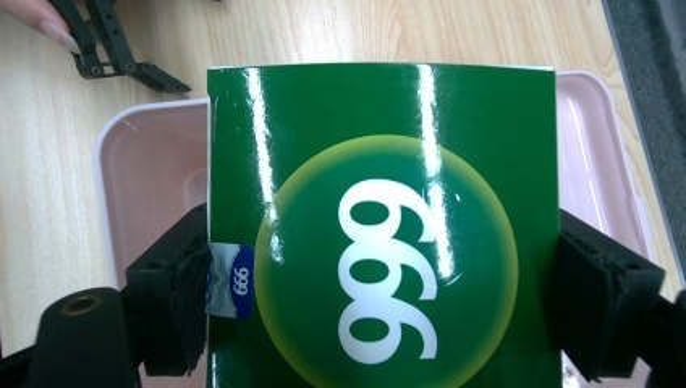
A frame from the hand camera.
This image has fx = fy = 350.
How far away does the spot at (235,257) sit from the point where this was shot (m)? 0.075 meters.
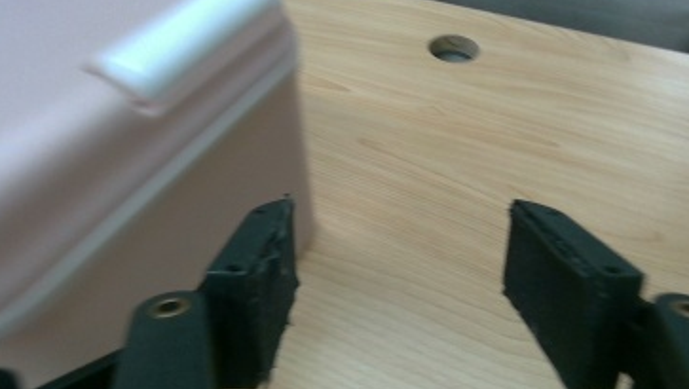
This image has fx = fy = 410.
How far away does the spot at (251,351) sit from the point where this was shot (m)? 0.072 meters.
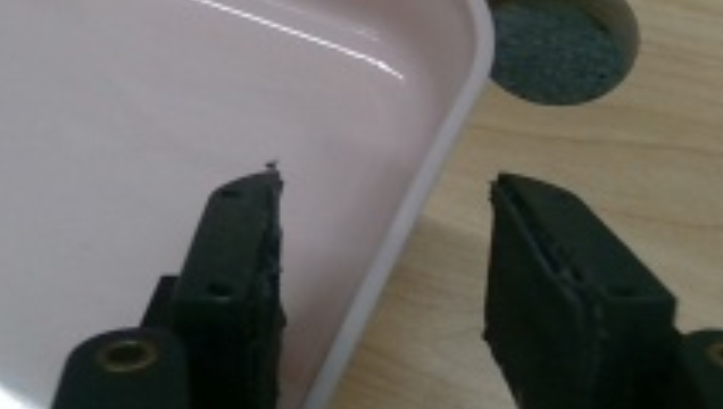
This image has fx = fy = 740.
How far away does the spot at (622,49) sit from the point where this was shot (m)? 0.224 meters.
